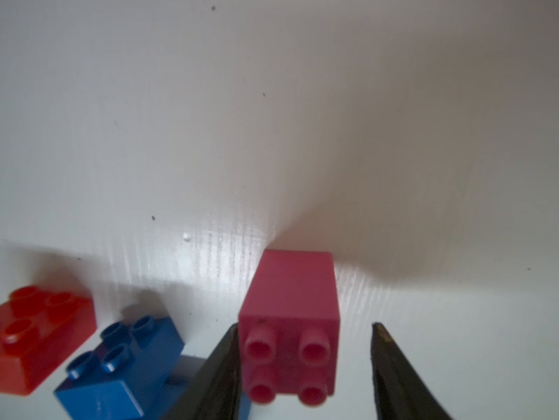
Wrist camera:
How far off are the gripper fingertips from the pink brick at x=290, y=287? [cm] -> 2.7
